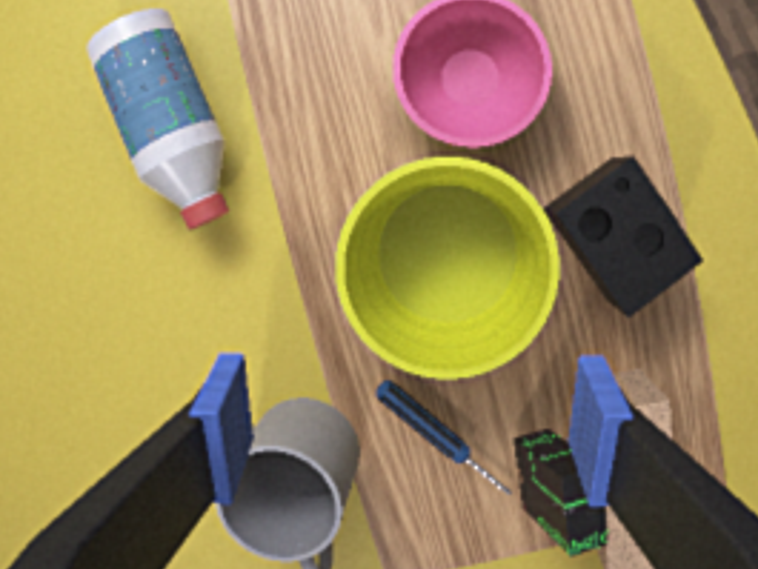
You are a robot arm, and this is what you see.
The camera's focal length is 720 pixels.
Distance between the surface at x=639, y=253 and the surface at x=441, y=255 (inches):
5
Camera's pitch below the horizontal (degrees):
80
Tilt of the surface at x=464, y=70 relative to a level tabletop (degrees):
1
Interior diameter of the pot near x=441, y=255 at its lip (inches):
5
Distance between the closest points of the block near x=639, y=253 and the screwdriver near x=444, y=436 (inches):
5
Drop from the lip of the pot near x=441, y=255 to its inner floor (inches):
3
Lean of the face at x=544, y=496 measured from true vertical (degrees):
17
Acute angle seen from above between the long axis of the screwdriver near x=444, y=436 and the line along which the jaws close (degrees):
41
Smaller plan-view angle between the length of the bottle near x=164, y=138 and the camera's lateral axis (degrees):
65
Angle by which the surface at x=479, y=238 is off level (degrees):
0
